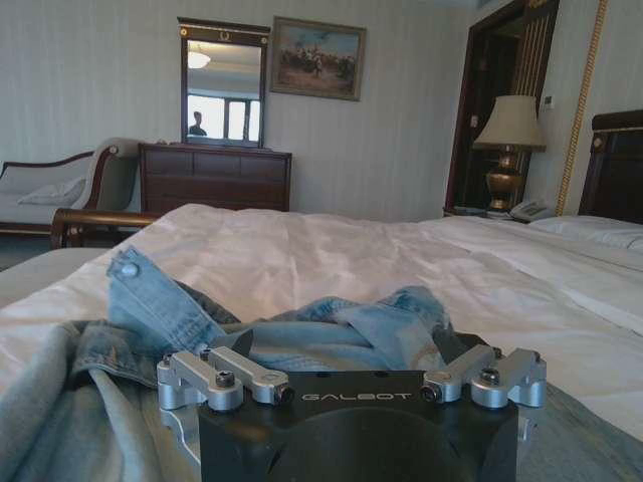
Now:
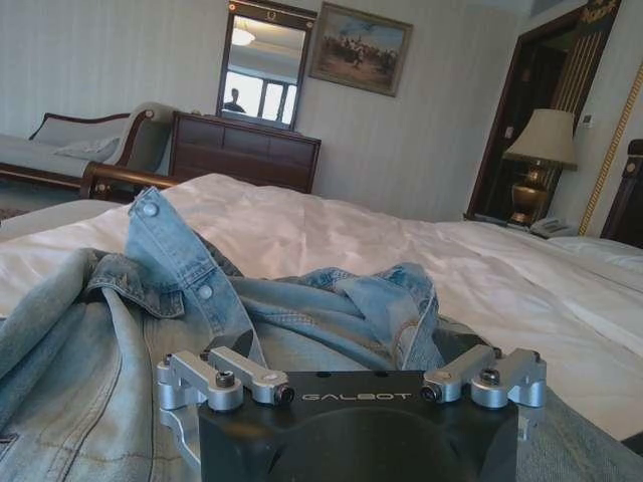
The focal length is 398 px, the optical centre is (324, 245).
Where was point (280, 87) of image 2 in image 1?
[243, 104]
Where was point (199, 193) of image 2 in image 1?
[177, 229]
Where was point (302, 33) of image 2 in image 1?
[258, 49]
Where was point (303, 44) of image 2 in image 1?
[261, 60]
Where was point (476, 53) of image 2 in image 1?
[431, 49]
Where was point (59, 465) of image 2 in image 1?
out of view
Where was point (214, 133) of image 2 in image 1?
[183, 160]
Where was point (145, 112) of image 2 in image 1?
[109, 149]
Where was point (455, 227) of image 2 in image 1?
[439, 225]
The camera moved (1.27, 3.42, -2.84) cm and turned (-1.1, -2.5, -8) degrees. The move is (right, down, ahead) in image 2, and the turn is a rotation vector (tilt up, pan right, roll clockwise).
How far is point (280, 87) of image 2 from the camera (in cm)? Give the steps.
Same point in image 1: (243, 104)
Lens distortion: small
With the camera's turn undone = (243, 104) rotated by (1.1, 2.5, 8) degrees = (281, 88)
Parallax in x = 281 - 280 = 1 px, too small to triangulate
Depth by eye ≈ 347.8 cm
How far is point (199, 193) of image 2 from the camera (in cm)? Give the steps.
Same point in image 1: (177, 229)
Lens distortion: small
With the camera's turn undone = (177, 229) rotated by (1.1, 2.5, 8) degrees = (200, 203)
Parallax in y = 203 - 193 = 10 px
Pixels from centre = 203 - 245 = -42 px
Depth = (focal length · move down - pixels from centre · move ahead) / parallax = (398 · 3.42 - (-42) · (-2.84)) / 10 = (1361.16 - 119.28) / 10 = 1241.88 / 10 = 124.2 cm
